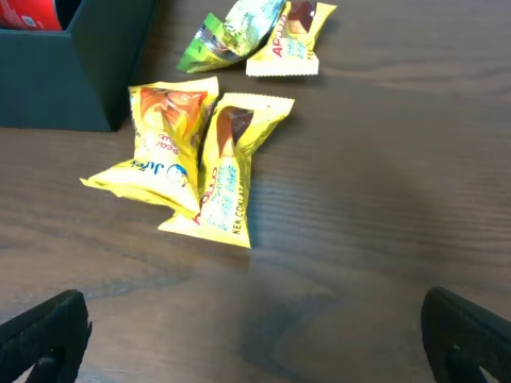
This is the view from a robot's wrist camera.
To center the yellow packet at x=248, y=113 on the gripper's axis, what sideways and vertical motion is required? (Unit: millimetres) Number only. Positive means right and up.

(-1, 24)

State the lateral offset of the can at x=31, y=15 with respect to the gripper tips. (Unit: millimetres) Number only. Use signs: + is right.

-131

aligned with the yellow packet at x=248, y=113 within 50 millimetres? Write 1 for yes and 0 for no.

1

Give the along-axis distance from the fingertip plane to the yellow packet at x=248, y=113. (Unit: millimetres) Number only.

150

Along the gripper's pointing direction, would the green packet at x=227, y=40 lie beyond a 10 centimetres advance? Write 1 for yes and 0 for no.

1

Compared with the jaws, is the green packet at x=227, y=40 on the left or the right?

left

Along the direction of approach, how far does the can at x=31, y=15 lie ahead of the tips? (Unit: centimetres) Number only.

15.5

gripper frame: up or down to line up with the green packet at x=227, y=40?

up

